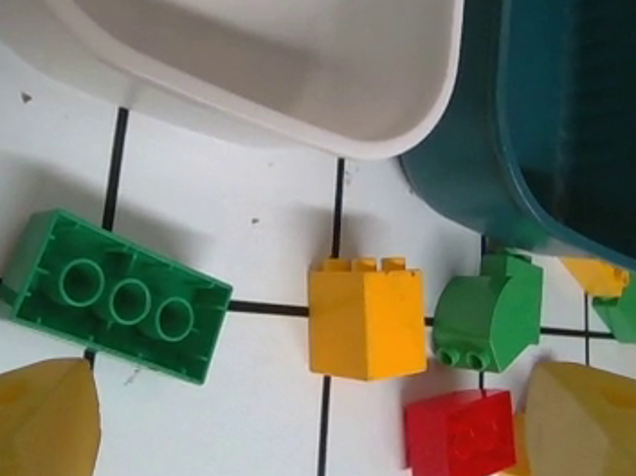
### If the green three-stud lego at pixel 110,296 should be pushed away from the red lego at pixel 460,439, do the fingers go on its right or left side in the camera image?
Right

### Passing an item from the spot of the red lego at pixel 460,439 to the spot of the green three-stud lego at pixel 110,296, which image direction does it move: right or left?
Left

### If a printer prints this photo starting from its top edge, which of the red lego at pixel 460,439 or the yellow lego at pixel 364,318 gets printed first?
The yellow lego

### If a horizontal line sweeps up the photo from its bottom edge, which would it touch first, the red lego at pixel 460,439 or the green three-stud lego at pixel 110,296?
The red lego

